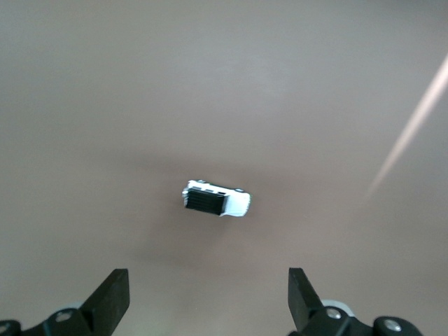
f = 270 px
What's the remaining forward stroke to the white jeep toy @ column 216, row 199 in cm? Roughly is fine. Reply in plain English.
=> Approx. 36 centimetres.
